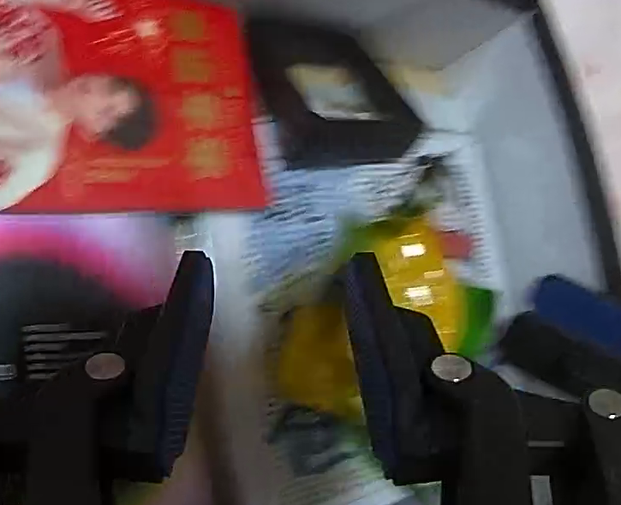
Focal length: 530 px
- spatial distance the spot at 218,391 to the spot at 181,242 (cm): 5
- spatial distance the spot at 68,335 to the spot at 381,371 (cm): 10
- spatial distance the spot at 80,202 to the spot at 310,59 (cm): 13
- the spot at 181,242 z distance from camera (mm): 177
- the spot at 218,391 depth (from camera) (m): 0.18
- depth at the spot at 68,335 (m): 0.15
